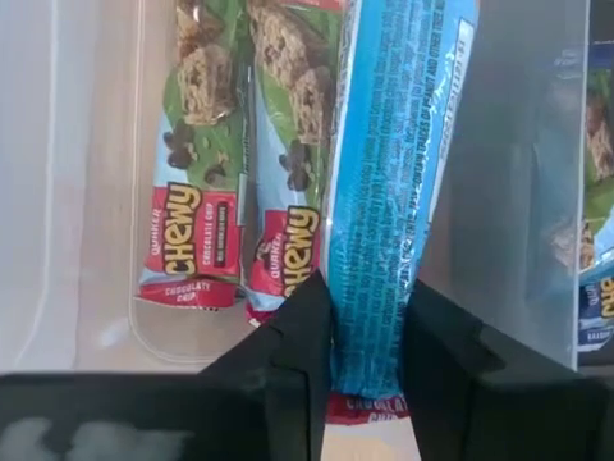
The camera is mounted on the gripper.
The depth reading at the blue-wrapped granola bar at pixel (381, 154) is 8 centimeters.
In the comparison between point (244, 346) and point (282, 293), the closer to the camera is point (244, 346).
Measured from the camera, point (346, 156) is 8 centimeters away.
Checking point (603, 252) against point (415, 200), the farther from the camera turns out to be point (603, 252).
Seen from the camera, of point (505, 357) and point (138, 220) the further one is point (138, 220).
